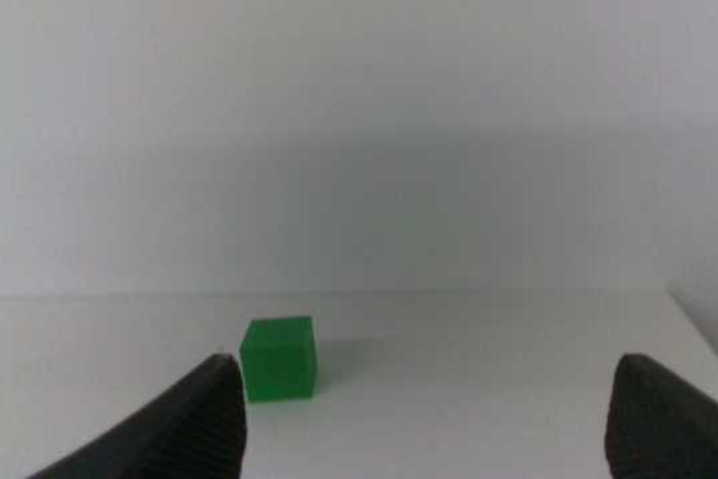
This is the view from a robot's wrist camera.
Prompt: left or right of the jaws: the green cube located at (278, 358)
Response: left

